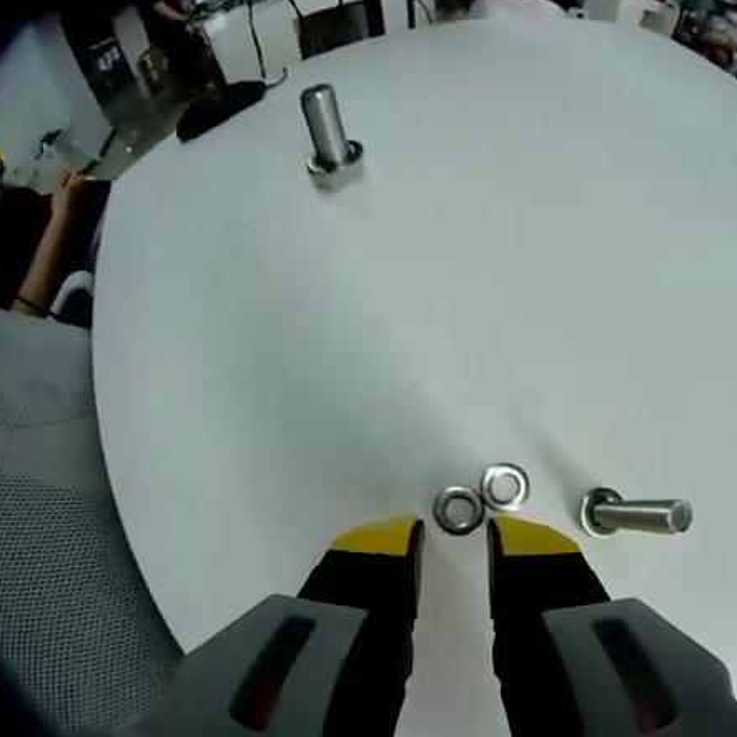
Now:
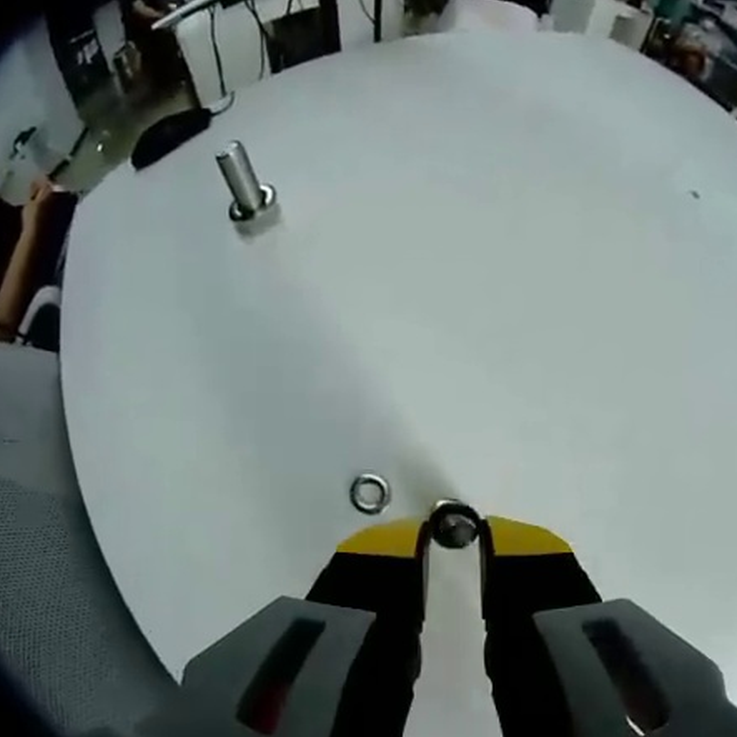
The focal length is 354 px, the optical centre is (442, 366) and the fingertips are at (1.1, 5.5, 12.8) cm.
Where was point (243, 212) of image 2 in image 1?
[324, 165]
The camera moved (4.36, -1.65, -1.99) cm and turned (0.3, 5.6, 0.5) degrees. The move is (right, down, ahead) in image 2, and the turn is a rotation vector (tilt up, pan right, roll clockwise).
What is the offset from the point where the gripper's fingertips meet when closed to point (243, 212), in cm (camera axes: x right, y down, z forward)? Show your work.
In image 1: (324, 165)
Lens distortion: large, but it has little effect on this depth
With the camera's turn undone = (324, 165) rotated by (-0.3, -5.6, -0.5) degrees = (283, 161)
Shift in y = 161 - 212 = -51 px
Pixels from centre = 161 - 366 = -205 px
Depth = (focal length * move down - pixels from centre * move ahead) / shift = (354 * (-1.65) - (-205) * (-1.99)) / (-51) = (-584.1 - 407.95) / (-51) = -992.05 / (-51) = 19.5 cm
Right of the camera ≈ -13.4 cm
Down from the camera ≈ -10.4 cm
From the fingertips = (right, down, depth) - fingertips = (-13.4, -10.4, 19.5) - (1.1, 5.5, 12.8) = (-14.5, -15.9, 6.7) cm
Between the fingers? no
